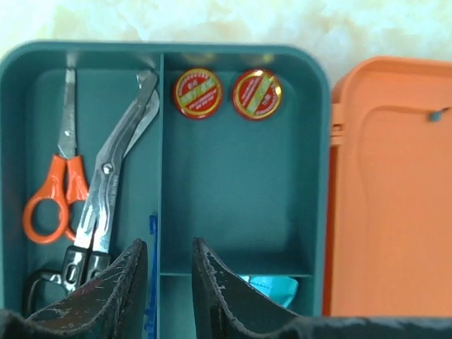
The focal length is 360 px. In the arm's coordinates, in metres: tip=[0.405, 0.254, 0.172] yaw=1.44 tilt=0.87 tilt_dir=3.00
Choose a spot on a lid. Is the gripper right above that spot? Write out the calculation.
Lid: at (427, 245)
Spot straight below the gripper: (169, 236)
Gap right in the picture ≈ 0.161 m
Gap up in the picture ≈ -0.008 m
Picture right, in the arm's axes = (cos(yaw), sin(yaw)) = (cos(1.44), sin(1.44)) = (0.130, 0.991)
Picture up, in the arm's axes = (-sin(yaw), cos(yaw)) = (-0.991, 0.130)
Move = gap right * picture right + gap up * picture up = 0.161 * (0.130, 0.991) + (-0.008) * (-0.991, 0.130) = (0.029, 0.159) m
New position = tip + move = (0.405, 0.254) + (0.029, 0.159) = (0.434, 0.413) m
Length of the move = sqrt(0.029^2 + 0.159^2) = 0.162 m
Lined up (within 0.02 m)? 0.162 >= 0.02, so no
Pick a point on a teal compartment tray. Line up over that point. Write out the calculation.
Teal compartment tray: at (223, 172)
Spot straight below the gripper: (169, 236)
Gap right in the picture ≈ 0.029 m
Gap up in the picture ≈ 0.035 m
Picture right, in the arm's axes = (cos(yaw), sin(yaw)) = (cos(1.44), sin(1.44)) = (0.130, 0.991)
Picture up, in the arm's axes = (-sin(yaw), cos(yaw)) = (-0.991, 0.130)
Move = gap right * picture right + gap up * picture up = 0.029 * (0.130, 0.991) + 0.035 * (-0.991, 0.130) = (-0.031, 0.033) m
New position = tip + move = (0.405, 0.254) + (-0.031, 0.033) = (0.374, 0.287) m
Length of the move = sqrt((-0.031)^2 + 0.033^2) = 0.045 m
Already lined up (within 0.02 m)? 0.045 >= 0.02, so no
